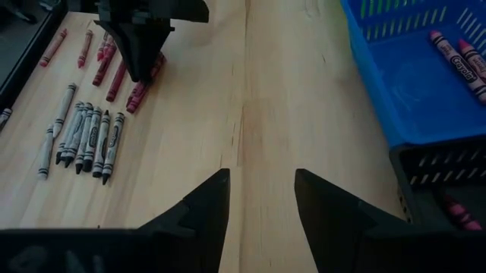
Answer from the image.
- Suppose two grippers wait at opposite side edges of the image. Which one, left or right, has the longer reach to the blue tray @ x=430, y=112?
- Left
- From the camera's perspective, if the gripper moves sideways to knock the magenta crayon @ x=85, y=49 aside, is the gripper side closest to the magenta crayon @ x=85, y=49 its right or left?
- Left
